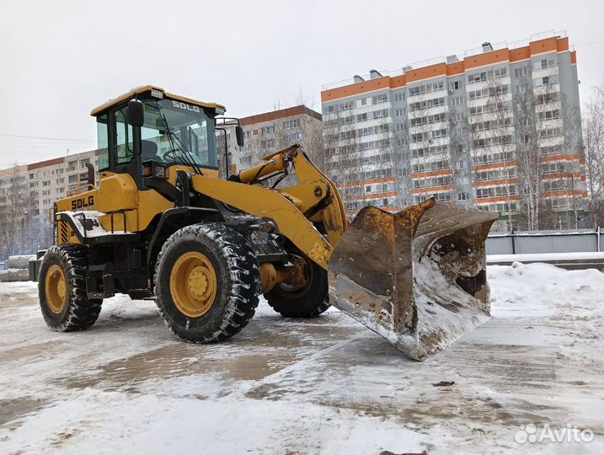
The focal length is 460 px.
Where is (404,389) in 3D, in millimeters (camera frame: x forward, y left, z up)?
(3174, -702, -1108)

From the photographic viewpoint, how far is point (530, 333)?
480 centimetres

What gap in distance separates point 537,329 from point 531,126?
88.9ft

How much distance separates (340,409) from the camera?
2854 millimetres

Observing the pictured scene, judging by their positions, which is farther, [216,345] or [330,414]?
[216,345]

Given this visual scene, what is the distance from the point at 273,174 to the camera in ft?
20.2

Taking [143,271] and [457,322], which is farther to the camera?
[143,271]

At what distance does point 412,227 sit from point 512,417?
1604 mm

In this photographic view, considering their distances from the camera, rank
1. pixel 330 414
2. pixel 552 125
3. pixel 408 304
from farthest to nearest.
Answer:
pixel 552 125 → pixel 408 304 → pixel 330 414

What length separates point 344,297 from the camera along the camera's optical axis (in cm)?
398

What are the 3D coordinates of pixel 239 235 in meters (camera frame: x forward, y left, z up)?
(5.00, 0.67, -0.09)

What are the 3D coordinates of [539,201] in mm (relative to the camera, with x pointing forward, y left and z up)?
(28203, -14427, 1560)

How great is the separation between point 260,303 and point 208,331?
3664mm

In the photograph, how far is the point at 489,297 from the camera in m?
5.43

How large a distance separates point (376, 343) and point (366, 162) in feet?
117

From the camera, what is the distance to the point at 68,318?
6.46 meters

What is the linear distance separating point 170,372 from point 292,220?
1.92 meters

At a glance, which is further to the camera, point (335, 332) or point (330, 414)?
point (335, 332)

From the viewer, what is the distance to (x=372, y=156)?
47531mm

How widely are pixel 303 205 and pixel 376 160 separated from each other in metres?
36.0

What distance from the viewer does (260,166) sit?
6098 mm

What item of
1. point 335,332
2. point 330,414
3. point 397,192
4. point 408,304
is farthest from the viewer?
point 397,192

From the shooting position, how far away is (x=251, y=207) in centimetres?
529
